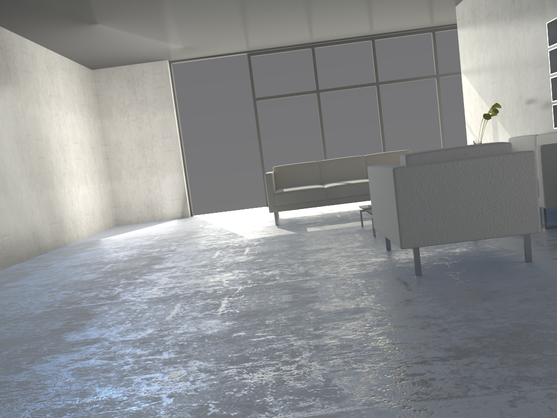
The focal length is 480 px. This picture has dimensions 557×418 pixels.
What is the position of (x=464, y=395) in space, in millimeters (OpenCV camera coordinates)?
(512, 513, 1325)

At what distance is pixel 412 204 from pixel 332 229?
2061 millimetres

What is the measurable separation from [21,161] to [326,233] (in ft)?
11.2

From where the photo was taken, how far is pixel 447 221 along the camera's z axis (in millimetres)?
2555

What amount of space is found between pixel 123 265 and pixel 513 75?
14.7ft

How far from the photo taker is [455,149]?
258cm

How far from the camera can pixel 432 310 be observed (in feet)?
6.67

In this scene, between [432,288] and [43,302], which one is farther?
[43,302]

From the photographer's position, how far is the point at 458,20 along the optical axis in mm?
6552

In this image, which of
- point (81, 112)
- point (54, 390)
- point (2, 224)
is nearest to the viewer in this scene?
point (54, 390)

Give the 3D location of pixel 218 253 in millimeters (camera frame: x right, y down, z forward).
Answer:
(-501, 377, 4054)

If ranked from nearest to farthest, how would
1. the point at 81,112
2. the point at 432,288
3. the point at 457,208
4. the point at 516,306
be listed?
the point at 516,306 → the point at 432,288 → the point at 457,208 → the point at 81,112

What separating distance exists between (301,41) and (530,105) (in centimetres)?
366

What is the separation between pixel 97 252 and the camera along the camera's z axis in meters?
5.04

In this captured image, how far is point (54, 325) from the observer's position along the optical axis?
2527mm

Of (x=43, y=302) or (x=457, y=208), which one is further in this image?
(x=43, y=302)

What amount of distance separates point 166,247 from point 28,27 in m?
2.93

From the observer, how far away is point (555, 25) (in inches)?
177

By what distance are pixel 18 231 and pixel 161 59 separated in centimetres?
363

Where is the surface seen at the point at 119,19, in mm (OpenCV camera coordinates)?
(-1775, -2122, 5399)

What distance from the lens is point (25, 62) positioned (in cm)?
559

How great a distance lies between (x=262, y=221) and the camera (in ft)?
19.5

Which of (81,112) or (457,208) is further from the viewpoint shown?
(81,112)
